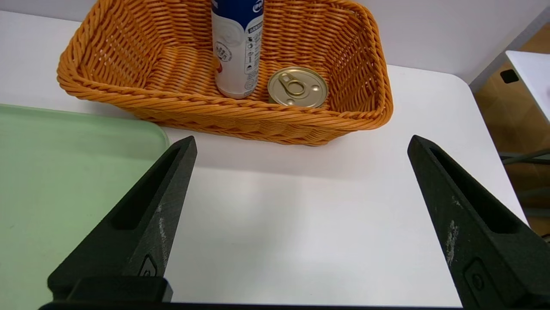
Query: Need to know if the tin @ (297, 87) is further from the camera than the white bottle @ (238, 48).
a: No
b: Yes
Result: b
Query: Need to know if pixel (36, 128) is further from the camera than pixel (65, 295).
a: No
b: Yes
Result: b
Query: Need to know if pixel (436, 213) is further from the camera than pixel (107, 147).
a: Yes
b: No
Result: b
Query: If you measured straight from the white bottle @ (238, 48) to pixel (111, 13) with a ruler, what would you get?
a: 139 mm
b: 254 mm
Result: a
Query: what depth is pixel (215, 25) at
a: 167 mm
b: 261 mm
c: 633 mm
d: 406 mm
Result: b
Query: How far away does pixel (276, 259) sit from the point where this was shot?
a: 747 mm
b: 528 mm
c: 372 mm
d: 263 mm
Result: d
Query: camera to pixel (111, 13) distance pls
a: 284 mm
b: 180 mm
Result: a
